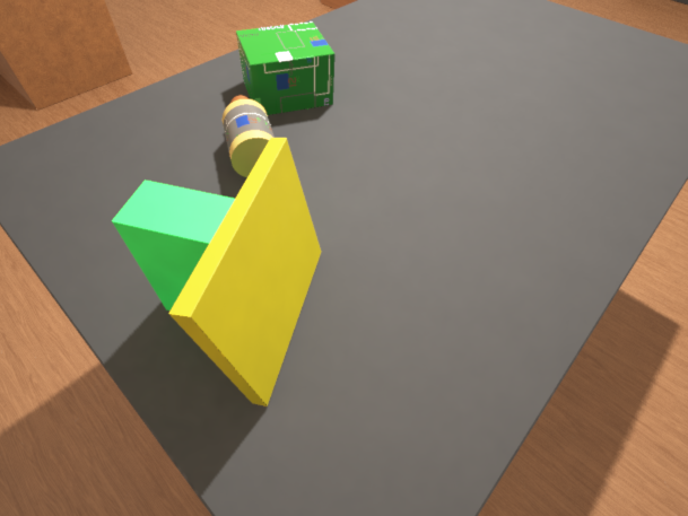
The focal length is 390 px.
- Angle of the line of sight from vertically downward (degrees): 38
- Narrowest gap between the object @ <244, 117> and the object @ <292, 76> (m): 0.016
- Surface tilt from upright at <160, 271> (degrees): 0
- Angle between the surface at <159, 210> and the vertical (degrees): 90
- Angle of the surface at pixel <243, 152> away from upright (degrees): 0
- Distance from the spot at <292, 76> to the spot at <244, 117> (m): 0.130
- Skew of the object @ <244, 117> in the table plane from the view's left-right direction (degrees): 72
